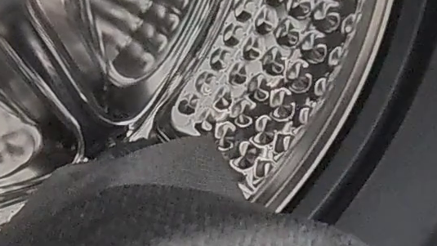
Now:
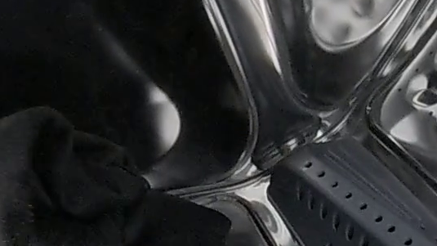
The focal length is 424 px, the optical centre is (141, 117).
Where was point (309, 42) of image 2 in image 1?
[108, 81]
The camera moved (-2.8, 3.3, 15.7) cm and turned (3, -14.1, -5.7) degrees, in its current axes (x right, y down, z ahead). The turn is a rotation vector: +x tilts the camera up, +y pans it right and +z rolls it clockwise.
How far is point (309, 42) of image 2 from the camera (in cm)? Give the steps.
Same point in image 1: (108, 81)
Lens distortion: too large to triangulate
Estimated depth ≈ 23.3 cm
